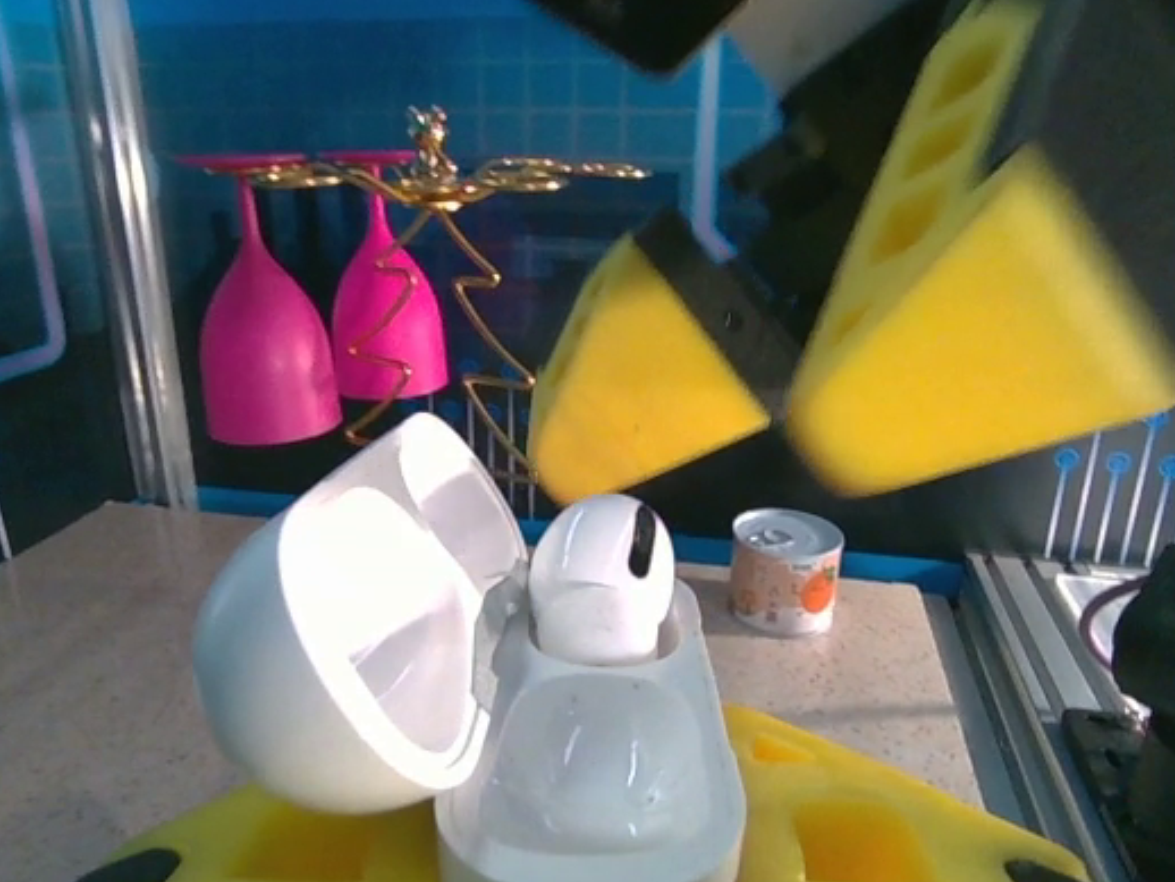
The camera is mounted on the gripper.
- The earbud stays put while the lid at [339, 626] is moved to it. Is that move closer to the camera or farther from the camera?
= farther
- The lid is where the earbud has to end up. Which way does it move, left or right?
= left
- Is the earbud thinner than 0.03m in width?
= yes
